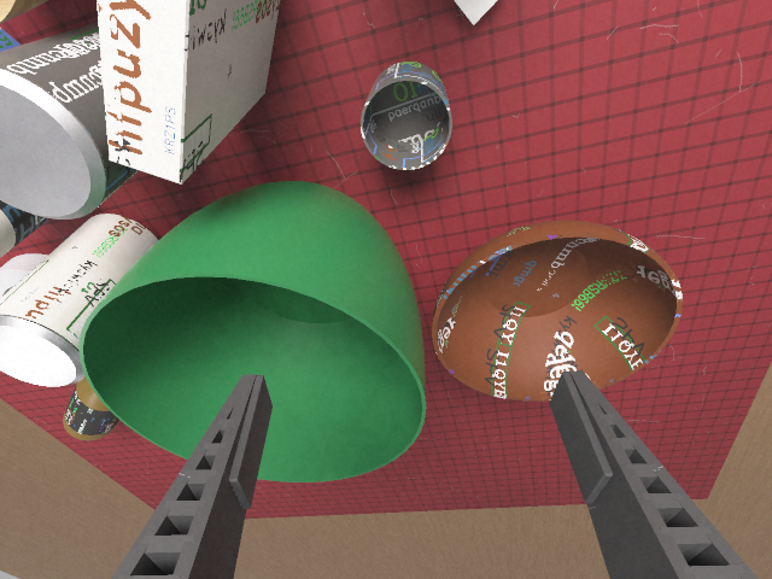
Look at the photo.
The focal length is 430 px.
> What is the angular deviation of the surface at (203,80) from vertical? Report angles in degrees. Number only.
0
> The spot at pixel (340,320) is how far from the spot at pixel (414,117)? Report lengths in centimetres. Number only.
19.3
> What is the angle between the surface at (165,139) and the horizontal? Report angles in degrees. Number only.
0
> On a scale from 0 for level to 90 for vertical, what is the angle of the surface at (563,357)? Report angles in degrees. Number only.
54
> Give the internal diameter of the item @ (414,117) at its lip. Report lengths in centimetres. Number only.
4.8
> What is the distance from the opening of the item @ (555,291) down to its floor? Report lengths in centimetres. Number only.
5.6
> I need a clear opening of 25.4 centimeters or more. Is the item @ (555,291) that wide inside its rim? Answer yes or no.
No.
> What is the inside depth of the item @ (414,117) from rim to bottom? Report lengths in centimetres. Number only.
3.6
